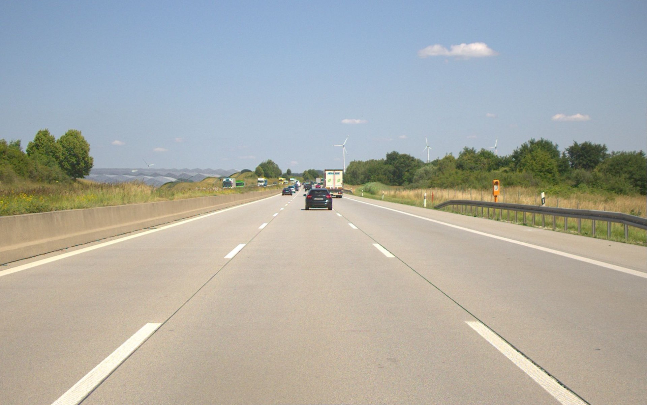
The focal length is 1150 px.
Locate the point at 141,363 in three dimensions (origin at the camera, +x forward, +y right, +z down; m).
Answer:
(9.74, -1.52, 1.38)

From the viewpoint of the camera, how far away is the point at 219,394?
27.5 ft

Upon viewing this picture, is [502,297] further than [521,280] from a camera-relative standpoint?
No

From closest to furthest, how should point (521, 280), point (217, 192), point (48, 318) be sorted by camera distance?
point (48, 318), point (521, 280), point (217, 192)

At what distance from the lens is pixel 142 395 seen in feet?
27.3

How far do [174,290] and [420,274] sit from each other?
15.5 feet

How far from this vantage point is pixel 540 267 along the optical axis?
21347mm

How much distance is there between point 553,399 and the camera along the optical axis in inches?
321

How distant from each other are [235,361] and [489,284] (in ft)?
28.2

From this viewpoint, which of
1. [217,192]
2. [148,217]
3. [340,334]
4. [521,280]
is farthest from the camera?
[217,192]

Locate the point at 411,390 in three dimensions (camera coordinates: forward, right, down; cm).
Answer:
(858, 67, 142)

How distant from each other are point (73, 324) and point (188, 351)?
2489 millimetres

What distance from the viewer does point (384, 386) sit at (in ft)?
28.8

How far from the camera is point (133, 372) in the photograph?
30.5 ft

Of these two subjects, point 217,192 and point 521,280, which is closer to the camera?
point 521,280

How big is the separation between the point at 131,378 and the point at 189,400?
946mm

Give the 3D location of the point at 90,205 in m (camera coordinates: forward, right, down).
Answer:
(31.38, -6.27, 0.19)

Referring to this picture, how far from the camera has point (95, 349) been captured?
10.6 metres

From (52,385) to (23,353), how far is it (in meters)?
1.72

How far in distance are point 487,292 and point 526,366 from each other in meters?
6.63

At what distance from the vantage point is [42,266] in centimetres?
2128

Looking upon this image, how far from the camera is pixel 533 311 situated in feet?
46.1

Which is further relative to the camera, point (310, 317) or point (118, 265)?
point (118, 265)
